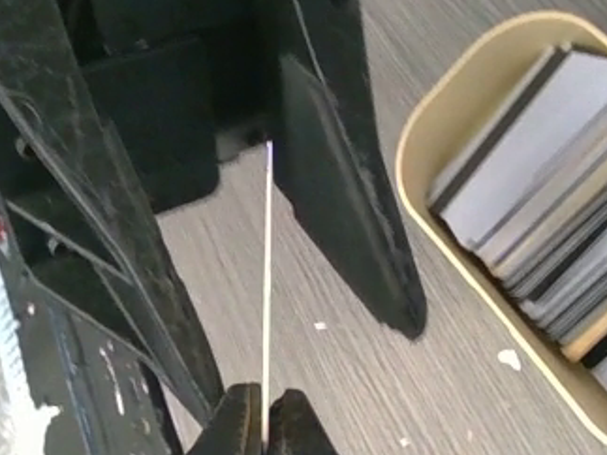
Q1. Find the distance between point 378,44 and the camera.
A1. Approximately 0.452 meters

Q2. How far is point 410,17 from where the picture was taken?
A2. Approximately 0.441 meters

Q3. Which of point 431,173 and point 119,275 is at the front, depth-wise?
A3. Point 119,275

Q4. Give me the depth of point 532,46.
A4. Approximately 0.356 meters

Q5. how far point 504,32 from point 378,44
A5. Approximately 0.111 meters

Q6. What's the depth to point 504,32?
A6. Approximately 0.351 meters

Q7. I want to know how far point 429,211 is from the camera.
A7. Approximately 0.364 meters

